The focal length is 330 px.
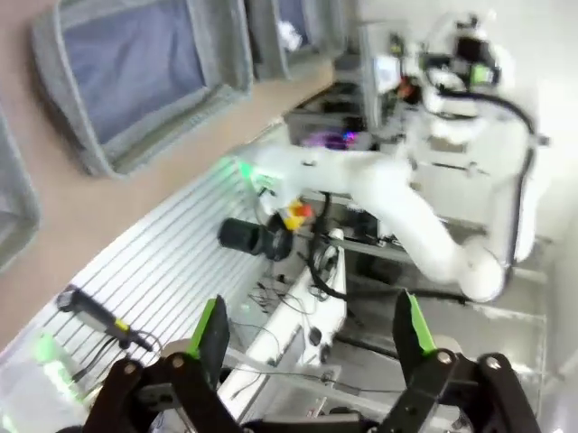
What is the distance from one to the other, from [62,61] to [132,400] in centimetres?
28.5

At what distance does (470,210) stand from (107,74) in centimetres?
380.0

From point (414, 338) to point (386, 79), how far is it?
5.988 feet

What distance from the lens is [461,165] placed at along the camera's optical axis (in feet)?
10.288

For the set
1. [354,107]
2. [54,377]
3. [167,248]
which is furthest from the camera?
[354,107]

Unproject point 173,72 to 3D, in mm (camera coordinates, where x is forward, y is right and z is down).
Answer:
(422, -172, -216)

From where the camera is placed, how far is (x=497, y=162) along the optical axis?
2.883 m

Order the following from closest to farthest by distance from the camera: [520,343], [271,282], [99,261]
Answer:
[99,261] < [271,282] < [520,343]

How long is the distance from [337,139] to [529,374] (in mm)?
2713

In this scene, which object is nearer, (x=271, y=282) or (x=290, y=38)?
(x=290, y=38)

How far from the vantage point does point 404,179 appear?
696mm

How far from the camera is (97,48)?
30.7cm

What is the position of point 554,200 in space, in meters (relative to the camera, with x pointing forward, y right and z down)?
(2.707, 2.803, -0.220)

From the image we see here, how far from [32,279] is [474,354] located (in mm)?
3129

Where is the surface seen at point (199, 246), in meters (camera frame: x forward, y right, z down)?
(0.767, -0.223, 0.061)

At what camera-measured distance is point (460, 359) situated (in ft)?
0.308

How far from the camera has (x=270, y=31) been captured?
0.487 metres

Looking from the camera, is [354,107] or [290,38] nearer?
[290,38]

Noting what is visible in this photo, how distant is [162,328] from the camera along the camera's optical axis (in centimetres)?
69.6

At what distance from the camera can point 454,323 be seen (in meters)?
2.719

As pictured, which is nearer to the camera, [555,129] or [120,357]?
[120,357]

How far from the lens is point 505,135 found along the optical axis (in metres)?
2.687

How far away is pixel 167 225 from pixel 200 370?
2.042ft
